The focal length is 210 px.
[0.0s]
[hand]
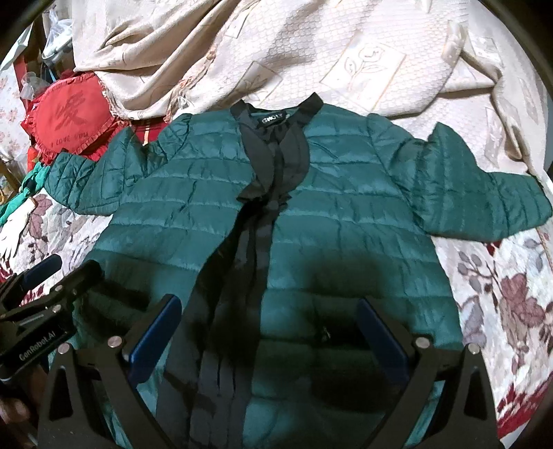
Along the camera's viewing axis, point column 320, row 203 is 24.9 centimetres out.
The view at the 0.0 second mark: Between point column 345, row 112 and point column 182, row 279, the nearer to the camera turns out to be point column 182, row 279.
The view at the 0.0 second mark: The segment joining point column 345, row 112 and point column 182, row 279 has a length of 35.4 centimetres.
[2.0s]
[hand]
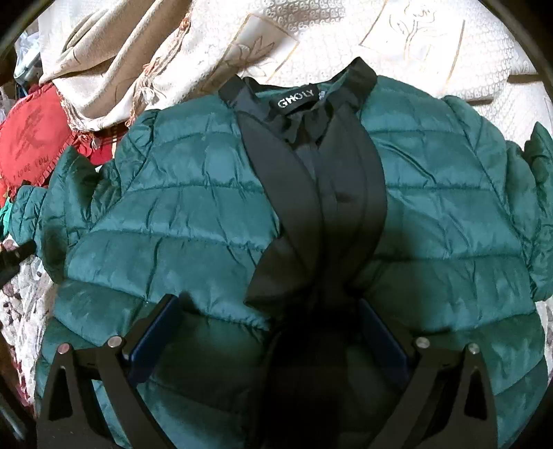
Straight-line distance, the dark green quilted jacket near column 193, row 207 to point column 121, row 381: 13.0 centimetres.
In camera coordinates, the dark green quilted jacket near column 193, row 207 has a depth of 15.4 centimetres.
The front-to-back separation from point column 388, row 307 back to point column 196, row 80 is 9.9 centimetres.
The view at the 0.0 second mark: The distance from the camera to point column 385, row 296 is 16.0 centimetres.
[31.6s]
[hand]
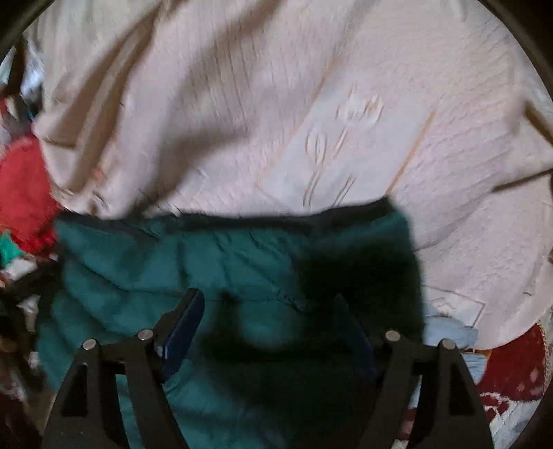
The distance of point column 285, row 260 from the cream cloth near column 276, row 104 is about 16.8 centimetres.
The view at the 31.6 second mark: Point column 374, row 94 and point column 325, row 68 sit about 5.9 centimetres from each other.
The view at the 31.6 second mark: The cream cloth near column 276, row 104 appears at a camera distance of 20.1 centimetres.
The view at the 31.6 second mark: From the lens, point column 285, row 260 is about 17.3 centimetres away.
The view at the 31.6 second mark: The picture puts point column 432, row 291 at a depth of 17.7 centimetres.
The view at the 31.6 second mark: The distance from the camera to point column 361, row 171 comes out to 17.9 centimetres.
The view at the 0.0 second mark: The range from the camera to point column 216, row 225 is 23.2 centimetres.
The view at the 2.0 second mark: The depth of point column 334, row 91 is 14.9 centimetres.
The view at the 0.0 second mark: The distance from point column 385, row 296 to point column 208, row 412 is 17.6 centimetres.
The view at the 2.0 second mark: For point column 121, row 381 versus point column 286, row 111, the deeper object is point column 286, row 111.
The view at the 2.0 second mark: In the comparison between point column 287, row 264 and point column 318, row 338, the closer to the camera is point column 318, row 338.
